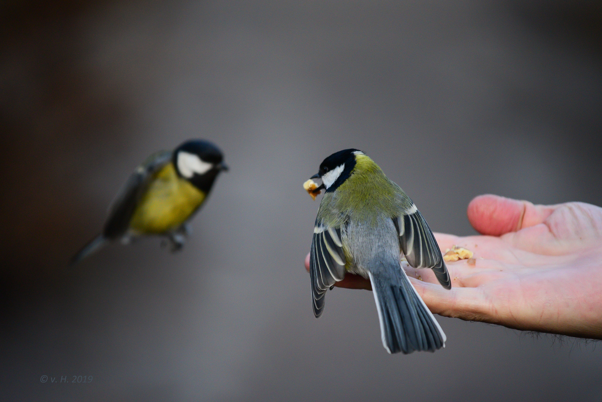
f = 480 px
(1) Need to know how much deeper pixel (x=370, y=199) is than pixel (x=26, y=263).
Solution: I'd say 5.4 cm.
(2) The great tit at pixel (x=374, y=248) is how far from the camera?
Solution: About 27.9 cm.
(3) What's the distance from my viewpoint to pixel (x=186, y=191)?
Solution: Maybe 16.5 cm.
